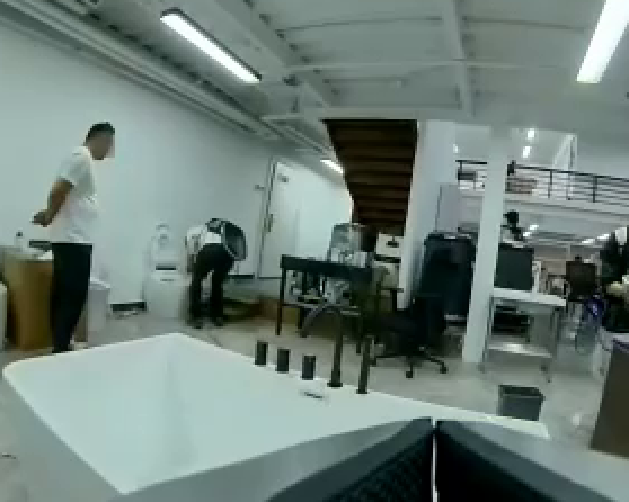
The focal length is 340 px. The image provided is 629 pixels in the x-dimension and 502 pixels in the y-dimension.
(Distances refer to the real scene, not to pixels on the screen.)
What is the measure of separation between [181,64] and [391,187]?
3.346 m

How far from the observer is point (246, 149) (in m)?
5.314

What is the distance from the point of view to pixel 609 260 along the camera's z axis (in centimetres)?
131.5

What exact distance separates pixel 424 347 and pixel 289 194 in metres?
3.650

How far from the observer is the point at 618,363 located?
1017 mm

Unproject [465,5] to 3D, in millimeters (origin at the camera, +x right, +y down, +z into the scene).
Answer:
(975, -1829, 2000)

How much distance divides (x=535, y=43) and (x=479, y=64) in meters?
0.516

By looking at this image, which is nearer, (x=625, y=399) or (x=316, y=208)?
(x=625, y=399)

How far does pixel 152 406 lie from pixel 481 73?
358.3 cm

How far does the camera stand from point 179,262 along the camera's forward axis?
445.3cm

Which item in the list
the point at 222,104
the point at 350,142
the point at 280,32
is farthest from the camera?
the point at 350,142

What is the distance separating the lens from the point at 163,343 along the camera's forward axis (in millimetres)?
1443

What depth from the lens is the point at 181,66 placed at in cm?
406.0

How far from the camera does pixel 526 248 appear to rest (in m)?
3.316

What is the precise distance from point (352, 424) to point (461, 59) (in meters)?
2.755

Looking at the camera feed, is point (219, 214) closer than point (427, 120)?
No

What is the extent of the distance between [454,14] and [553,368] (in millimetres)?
3404

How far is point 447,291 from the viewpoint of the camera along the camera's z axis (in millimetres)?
3086

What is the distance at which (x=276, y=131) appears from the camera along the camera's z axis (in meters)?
5.041

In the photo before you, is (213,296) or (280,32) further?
(213,296)

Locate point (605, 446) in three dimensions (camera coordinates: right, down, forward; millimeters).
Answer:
(1212, 908, 1008)

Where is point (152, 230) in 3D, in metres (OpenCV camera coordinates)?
(-1.961, -0.239, 4.207)

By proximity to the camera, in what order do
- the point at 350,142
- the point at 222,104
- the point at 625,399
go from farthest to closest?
the point at 350,142 → the point at 222,104 → the point at 625,399
